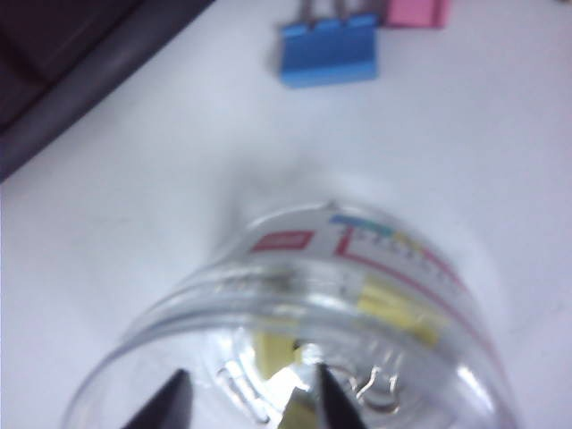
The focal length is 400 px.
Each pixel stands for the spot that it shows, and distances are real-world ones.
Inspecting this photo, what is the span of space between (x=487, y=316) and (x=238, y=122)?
95 mm

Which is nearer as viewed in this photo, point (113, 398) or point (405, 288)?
point (405, 288)

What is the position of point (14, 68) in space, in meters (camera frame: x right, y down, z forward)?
(-0.077, -0.041, 0.113)

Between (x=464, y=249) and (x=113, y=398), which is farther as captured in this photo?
(x=113, y=398)

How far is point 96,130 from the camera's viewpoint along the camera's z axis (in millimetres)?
137

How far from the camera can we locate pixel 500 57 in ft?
0.335

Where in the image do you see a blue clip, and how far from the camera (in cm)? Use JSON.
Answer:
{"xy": [329, 51], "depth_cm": 10.4}

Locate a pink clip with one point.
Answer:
(416,12)

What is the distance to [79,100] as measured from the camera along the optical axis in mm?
122

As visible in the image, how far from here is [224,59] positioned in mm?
119

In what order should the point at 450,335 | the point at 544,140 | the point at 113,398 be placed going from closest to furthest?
the point at 544,140 → the point at 450,335 → the point at 113,398

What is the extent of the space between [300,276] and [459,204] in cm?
5.5

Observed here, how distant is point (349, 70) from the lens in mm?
103

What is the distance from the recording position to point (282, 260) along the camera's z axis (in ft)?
0.445

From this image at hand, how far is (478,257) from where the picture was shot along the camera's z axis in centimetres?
11.7

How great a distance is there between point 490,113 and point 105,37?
104 mm

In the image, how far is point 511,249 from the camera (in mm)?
114

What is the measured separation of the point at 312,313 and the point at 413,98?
0.242ft

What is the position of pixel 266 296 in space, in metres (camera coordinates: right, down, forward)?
(-0.009, 0.028, 0.138)
